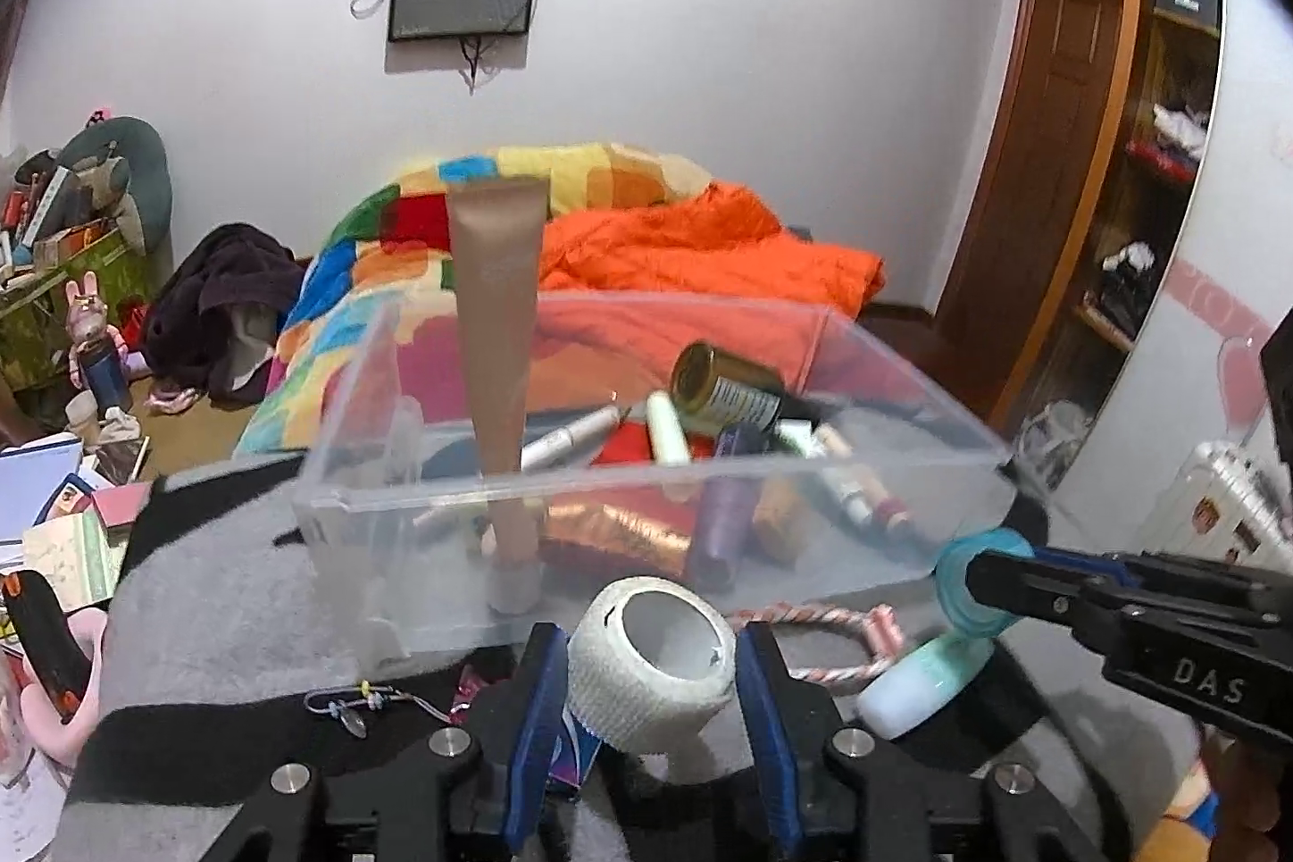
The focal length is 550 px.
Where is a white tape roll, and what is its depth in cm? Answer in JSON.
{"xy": [626, 687], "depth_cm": 11.3}
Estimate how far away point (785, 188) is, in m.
1.749
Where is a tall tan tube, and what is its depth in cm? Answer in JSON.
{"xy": [497, 219], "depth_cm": 11.3}
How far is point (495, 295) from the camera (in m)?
0.123
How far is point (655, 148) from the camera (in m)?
1.529
